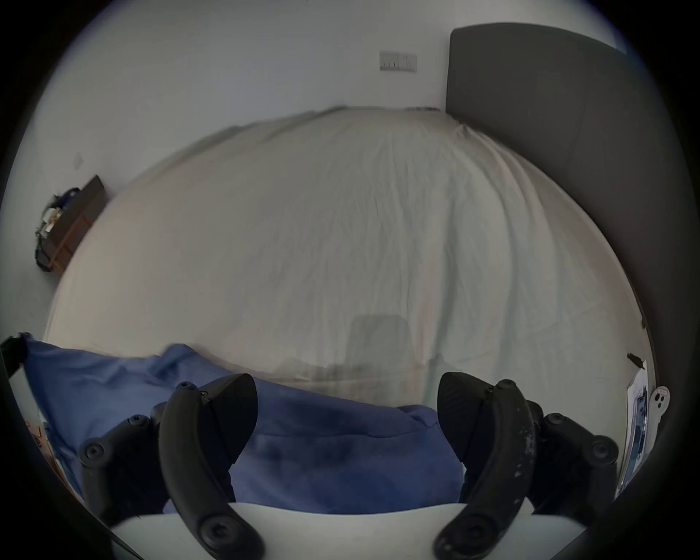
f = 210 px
[request] When you look at this photo, can you tell me which of the two, the point at x=352, y=428 or the point at x=304, y=226, is positioned farther away from the camera that took it? Tell me briefly.
[reply] It would be the point at x=304, y=226.
